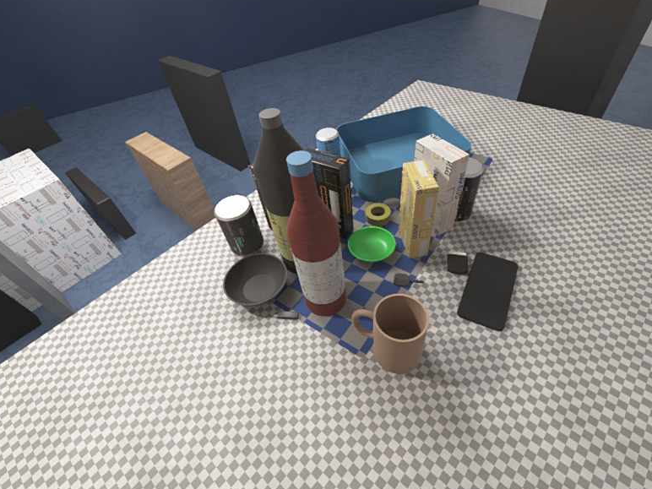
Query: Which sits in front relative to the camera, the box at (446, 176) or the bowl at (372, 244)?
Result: the box
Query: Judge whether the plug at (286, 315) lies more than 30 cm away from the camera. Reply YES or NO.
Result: YES
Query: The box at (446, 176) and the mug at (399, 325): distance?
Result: around 27.3 cm
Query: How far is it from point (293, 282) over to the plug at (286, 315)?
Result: around 7.8 cm
